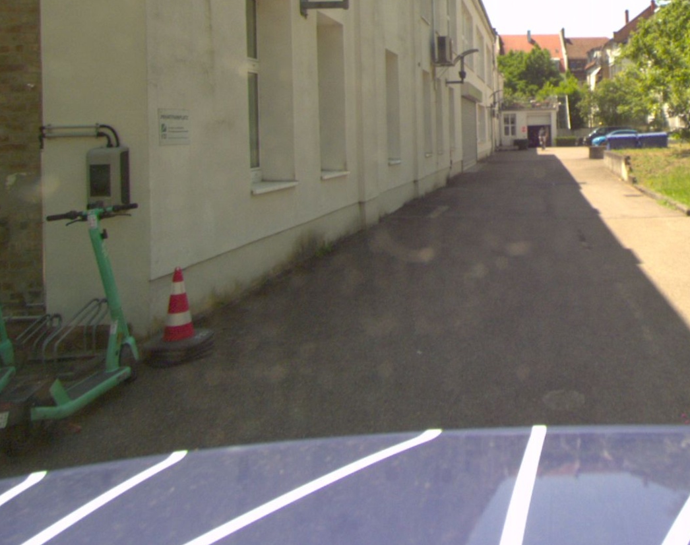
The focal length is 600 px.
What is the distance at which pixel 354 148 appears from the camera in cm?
997

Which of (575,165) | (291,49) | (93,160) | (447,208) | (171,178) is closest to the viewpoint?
(93,160)

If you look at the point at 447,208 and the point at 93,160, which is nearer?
the point at 93,160

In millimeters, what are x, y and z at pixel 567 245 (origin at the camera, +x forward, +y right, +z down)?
(8340, 3129, -263)

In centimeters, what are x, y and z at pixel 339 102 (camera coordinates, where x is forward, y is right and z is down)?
(930, -10, -251)

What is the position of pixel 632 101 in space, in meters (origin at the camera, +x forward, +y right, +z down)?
(56.68, 29.54, -16.93)

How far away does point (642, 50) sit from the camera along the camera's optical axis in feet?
57.3

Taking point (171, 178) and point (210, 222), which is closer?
point (171, 178)

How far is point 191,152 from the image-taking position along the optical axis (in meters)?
5.72

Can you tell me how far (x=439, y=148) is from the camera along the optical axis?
1856 centimetres

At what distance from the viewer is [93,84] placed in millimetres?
5036

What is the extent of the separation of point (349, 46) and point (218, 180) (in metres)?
4.43

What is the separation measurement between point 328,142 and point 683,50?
14.2 metres

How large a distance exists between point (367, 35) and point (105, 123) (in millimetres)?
6026

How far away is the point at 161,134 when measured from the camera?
530 centimetres

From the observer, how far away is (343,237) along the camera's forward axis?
962cm

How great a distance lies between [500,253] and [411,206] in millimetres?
5642

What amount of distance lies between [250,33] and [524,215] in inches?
264

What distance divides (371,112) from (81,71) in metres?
5.98

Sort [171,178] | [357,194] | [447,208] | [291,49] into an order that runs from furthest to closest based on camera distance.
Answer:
[447,208] → [357,194] → [291,49] → [171,178]

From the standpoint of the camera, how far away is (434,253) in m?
8.76

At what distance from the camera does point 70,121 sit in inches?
203

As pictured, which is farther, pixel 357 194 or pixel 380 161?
pixel 380 161
